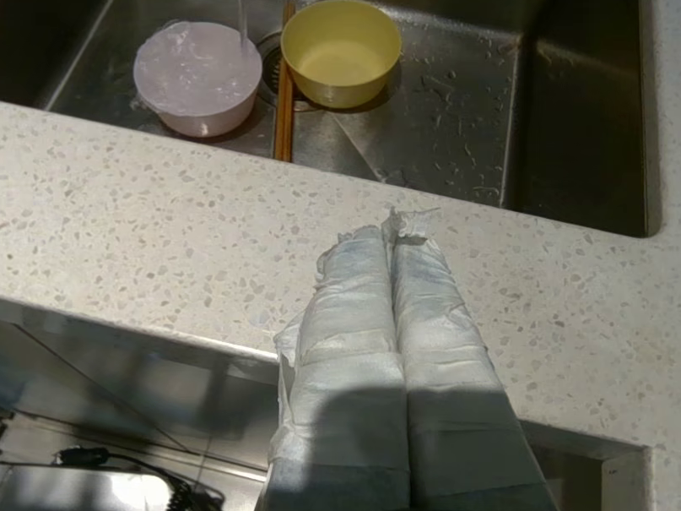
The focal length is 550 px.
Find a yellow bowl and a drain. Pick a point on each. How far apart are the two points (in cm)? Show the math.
Yellow bowl: at (339, 35), depth: about 58.6 cm
Drain: at (272, 78), depth: about 59.5 cm
Offset across the image: about 8.5 cm
Depth offset = 59.5 - 58.6 = 0.9 cm
Total distance = sqrt(offset across the image^2 + depth offset^2) = sqrt(8.5^2 + 0.9^2) = 8.5 cm
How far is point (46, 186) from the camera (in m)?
0.25
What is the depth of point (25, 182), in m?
0.25
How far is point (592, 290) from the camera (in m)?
0.24
